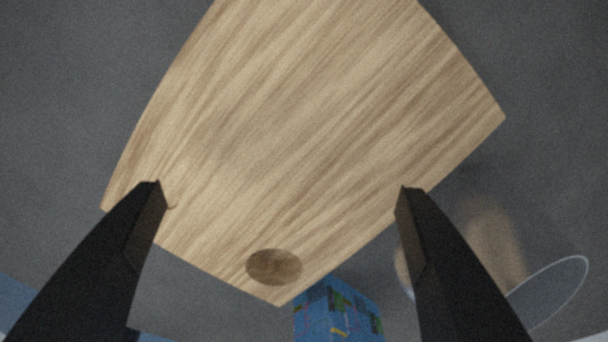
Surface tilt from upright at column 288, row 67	90 deg
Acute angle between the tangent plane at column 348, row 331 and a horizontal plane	90 deg
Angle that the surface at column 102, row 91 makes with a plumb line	90 deg
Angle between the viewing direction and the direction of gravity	31 deg
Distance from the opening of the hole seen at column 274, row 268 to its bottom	1 in
